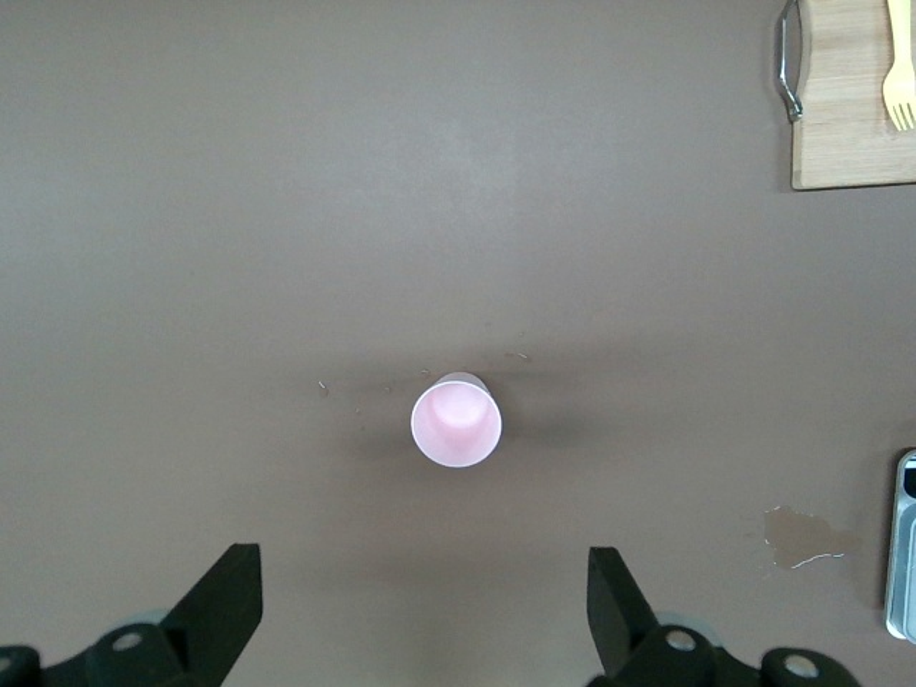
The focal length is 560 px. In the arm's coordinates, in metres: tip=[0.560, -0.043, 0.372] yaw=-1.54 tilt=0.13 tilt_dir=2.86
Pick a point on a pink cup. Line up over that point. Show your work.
Pink cup: pixel (455, 421)
Where the gripper would land: (467, 331)
Offset right in the picture ≈ -0.013 m
Offset up in the picture ≈ -0.090 m
Picture right, in the arm's axes = (cos(yaw), sin(yaw)) = (cos(-1.54), sin(-1.54)) = (0.031, -1.000)
Picture up, in the arm's axes = (-sin(yaw), cos(yaw)) = (1.000, 0.031)
Move = offset right * picture right + offset up * picture up = -0.013 * (0.031, -1.000) + (-0.090) * (1.000, 0.031) = (-0.090, 0.010) m
Target = tip + move = (0.560, -0.043) + (-0.090, 0.010) = (0.470, -0.033) m
Distance to move = sqrt((-0.090)^2 + 0.010^2) = 0.091 m
Already lined up (within 0.02 m)? 0.091 >= 0.02, so no
